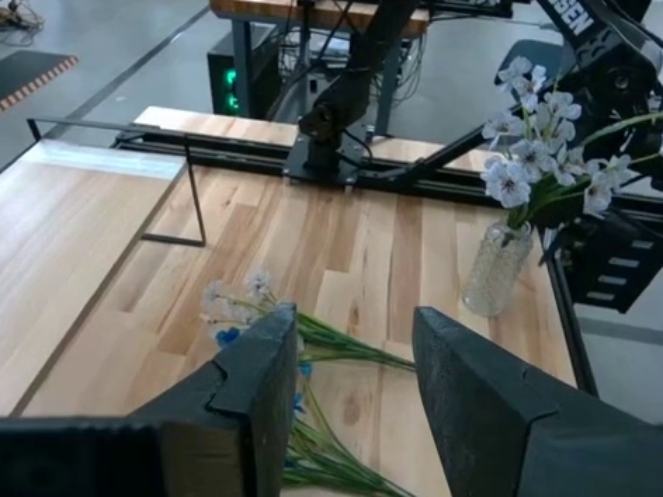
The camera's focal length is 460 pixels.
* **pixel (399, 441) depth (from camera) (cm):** 46.0
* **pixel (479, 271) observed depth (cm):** 55.9
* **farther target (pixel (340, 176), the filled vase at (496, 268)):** pixel (340, 176)
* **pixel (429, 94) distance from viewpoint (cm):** 298.7
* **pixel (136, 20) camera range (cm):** 383.1
